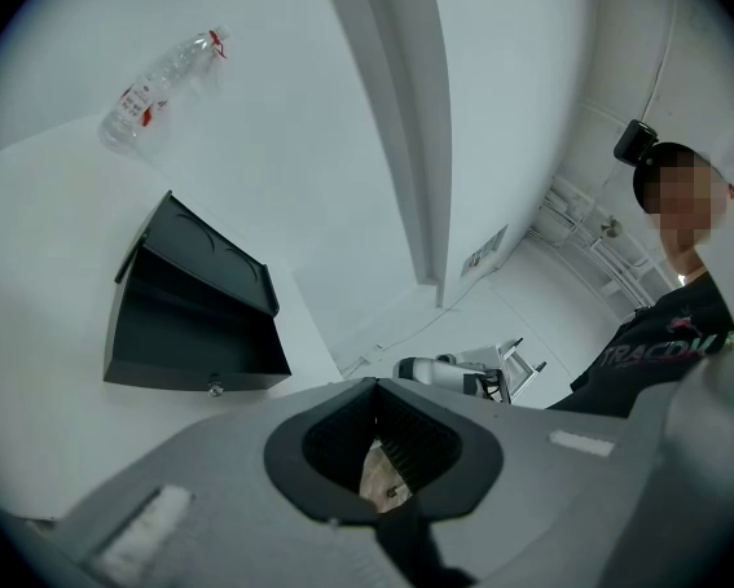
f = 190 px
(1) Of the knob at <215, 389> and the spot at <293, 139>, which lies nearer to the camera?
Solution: knob at <215, 389>
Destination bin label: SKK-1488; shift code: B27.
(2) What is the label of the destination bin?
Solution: SKK-1488
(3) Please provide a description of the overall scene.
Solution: The wide-angle view shows a white surface holding an open black box and a clear plastic bottle with red markings, with a gripper in the foreground. On the right, a person wearing a dark cap and a black shirt is partly visible. The surrounding room has white walls and a pale floor.
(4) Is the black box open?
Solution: Yes, the black box is open.
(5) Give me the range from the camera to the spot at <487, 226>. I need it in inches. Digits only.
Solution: 40.8
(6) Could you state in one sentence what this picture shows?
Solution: The picture shows a gripper's view of a white work surface with an open black container and a transparent bottle, while a person stands to the right.
